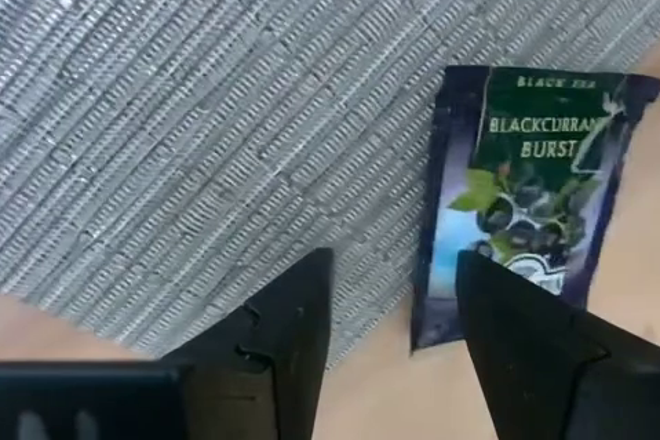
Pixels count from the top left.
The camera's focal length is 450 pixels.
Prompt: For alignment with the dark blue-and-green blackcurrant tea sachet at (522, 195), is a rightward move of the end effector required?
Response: Yes.

